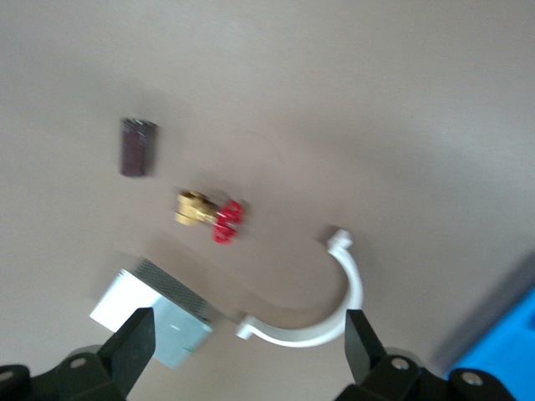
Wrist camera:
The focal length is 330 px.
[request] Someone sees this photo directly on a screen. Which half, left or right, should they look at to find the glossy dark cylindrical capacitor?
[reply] left
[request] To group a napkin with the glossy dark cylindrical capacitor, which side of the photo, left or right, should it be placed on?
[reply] left
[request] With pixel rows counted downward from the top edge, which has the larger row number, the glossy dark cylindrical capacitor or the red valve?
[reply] the red valve
